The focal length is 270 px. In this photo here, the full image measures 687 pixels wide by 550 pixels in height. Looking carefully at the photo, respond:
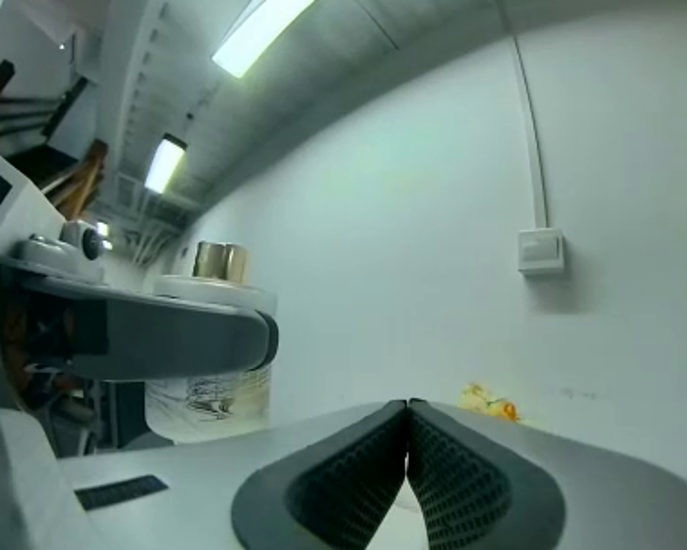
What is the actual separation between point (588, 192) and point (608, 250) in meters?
0.139

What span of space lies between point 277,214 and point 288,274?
17.11 inches

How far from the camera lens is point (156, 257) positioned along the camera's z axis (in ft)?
15.071

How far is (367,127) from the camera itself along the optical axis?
1.087 metres

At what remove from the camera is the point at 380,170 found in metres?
0.929

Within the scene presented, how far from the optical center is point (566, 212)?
1.437 feet

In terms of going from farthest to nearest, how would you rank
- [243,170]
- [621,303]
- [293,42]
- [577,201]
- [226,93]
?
1. [243,170]
2. [226,93]
3. [293,42]
4. [577,201]
5. [621,303]

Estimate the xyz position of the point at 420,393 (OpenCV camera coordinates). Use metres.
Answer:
(0.164, 0.272, 0.583)

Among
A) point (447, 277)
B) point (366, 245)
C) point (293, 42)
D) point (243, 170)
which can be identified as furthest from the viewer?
point (243, 170)

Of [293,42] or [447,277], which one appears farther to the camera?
[293,42]

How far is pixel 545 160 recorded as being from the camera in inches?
19.49

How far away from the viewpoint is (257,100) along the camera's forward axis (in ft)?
5.820

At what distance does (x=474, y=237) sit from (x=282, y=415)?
2.818 ft

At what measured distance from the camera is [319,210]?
1.144 metres

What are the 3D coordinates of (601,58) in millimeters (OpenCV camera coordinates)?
(672, -605, 407)

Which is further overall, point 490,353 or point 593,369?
point 490,353

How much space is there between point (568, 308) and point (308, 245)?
0.930 m

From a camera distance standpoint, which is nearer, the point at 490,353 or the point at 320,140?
the point at 490,353

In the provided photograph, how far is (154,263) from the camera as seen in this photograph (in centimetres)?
457.5

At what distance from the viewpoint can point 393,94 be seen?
1038mm

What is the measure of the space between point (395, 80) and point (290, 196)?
76.6 centimetres

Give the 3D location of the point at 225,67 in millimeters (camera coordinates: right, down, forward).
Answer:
(-640, -997, 1160)

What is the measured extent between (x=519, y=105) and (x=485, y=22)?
0.614 metres
